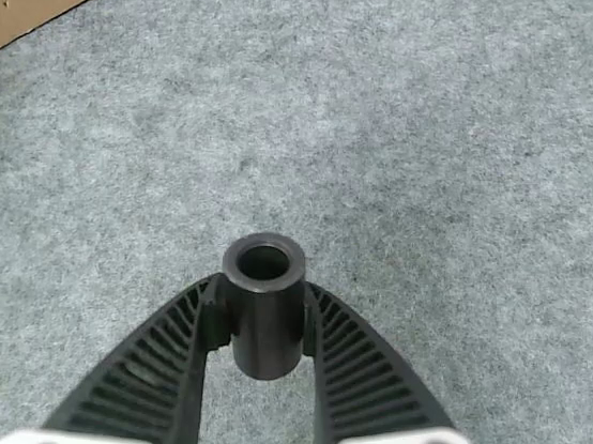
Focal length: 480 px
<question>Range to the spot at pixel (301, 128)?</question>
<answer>26.1 cm</answer>
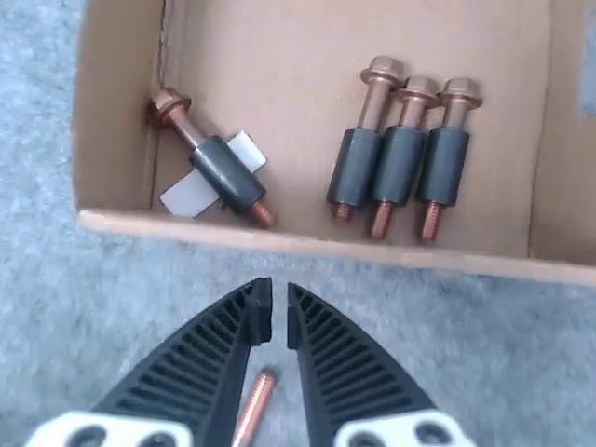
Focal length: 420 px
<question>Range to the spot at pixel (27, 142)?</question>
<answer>19.7 cm</answer>
